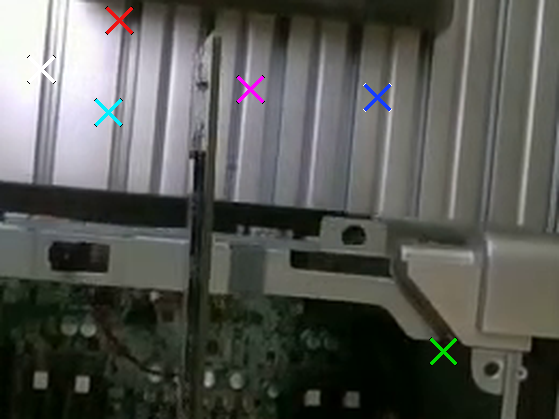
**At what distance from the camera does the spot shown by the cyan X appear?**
About 16.9 in

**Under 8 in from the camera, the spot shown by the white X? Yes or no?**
No

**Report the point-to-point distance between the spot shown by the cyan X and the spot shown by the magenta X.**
About 3.0 in

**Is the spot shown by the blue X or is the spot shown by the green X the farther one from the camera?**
The spot shown by the blue X

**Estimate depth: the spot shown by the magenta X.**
About 17.6 in

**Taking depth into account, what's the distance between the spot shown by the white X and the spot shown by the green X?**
About 9.2 in

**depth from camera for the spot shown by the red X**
About 17.0 in

